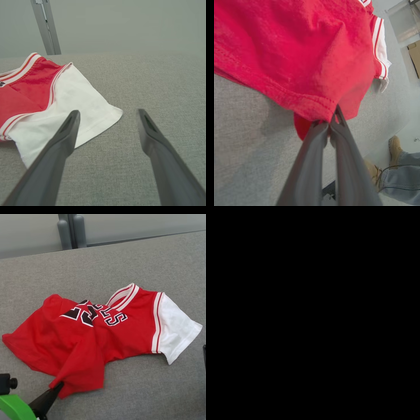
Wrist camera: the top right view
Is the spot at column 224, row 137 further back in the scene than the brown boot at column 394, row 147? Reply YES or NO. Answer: NO
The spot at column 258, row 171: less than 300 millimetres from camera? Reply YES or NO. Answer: YES
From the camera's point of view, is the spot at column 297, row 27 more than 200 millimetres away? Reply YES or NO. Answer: NO
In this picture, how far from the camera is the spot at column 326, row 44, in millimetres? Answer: 145 millimetres
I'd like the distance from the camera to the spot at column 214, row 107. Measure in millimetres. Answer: 121 millimetres
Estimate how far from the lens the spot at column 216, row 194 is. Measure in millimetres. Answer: 118 millimetres
